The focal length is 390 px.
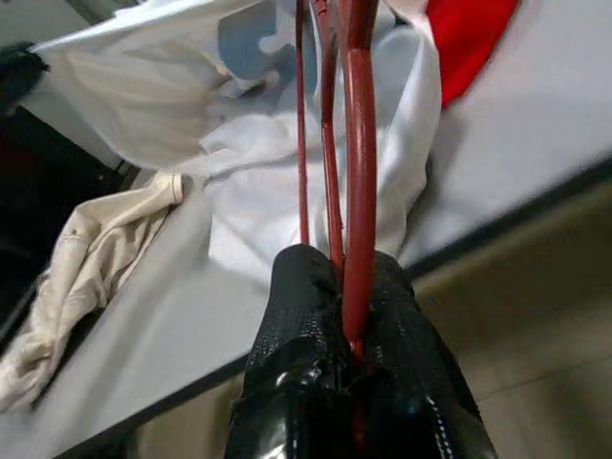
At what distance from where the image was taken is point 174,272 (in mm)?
418

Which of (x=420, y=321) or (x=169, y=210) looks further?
(x=169, y=210)

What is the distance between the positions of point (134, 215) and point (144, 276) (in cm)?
13.5

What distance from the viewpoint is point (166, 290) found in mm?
402

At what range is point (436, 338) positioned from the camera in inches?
2.41

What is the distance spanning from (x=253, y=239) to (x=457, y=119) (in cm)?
14.9

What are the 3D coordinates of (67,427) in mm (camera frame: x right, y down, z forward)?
(-232, 193, 376)

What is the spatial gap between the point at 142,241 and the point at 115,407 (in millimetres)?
299

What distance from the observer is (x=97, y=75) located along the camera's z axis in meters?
0.275

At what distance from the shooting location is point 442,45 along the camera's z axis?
0.246 m

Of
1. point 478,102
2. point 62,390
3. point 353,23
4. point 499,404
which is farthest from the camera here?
point 499,404

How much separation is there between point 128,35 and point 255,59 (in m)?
0.083

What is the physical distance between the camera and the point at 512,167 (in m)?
0.185

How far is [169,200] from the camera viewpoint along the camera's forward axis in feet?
1.913

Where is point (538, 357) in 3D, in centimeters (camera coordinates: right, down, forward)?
(49.8, 27.5, 83.2)

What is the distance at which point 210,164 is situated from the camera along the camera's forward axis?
0.300 metres

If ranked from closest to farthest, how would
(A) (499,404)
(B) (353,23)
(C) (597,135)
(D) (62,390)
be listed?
(B) (353,23) → (C) (597,135) → (D) (62,390) → (A) (499,404)

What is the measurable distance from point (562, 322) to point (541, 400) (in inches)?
6.64

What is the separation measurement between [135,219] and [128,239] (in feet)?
0.106

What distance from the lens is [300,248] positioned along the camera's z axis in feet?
0.284

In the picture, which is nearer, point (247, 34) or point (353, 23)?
point (353, 23)

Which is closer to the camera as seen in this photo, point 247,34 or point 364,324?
point 364,324

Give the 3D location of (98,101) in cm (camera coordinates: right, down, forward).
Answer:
(-15.4, -9.4, 28.5)
